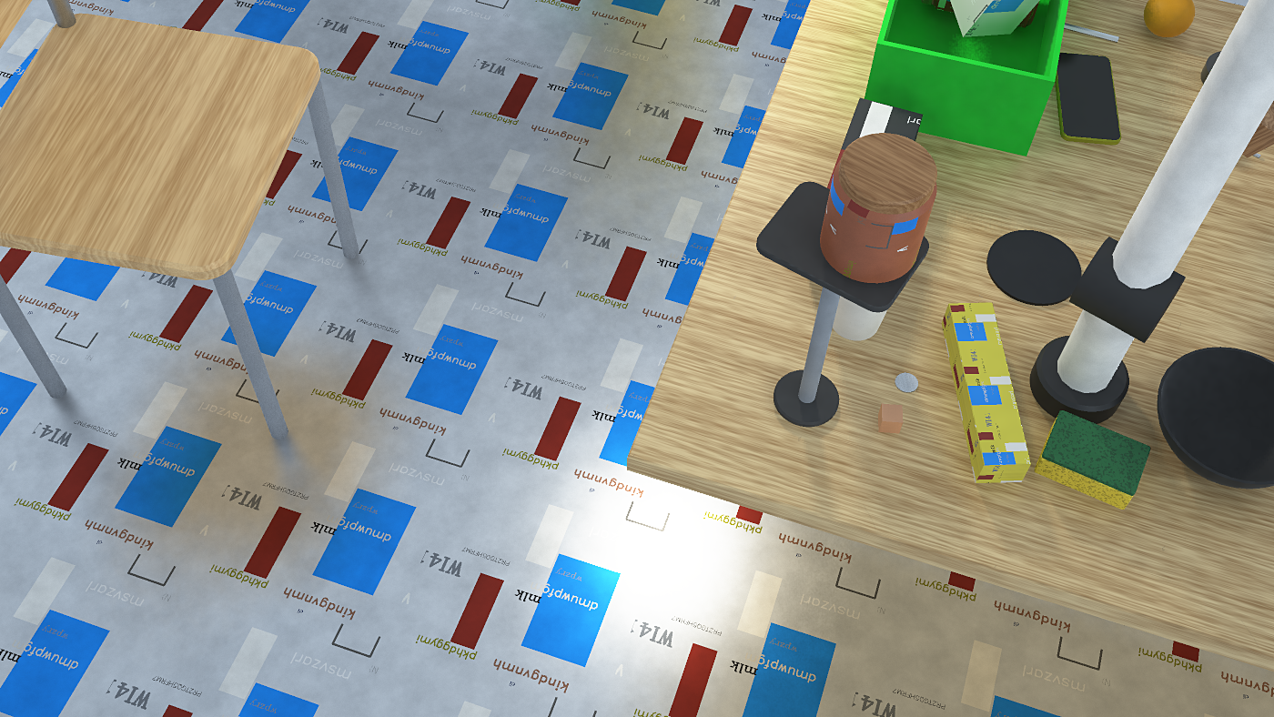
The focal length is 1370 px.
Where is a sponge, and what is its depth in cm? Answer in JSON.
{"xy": [1093, 459], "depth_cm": 134.1}
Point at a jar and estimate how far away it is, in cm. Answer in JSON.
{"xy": [878, 207], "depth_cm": 109.5}
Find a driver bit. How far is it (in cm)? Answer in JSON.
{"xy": [1091, 33], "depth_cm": 172.8}
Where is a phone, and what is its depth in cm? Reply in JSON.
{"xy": [1086, 99], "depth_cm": 165.8}
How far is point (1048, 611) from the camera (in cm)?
207.9
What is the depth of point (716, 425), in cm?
139.3
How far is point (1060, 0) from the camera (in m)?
1.616
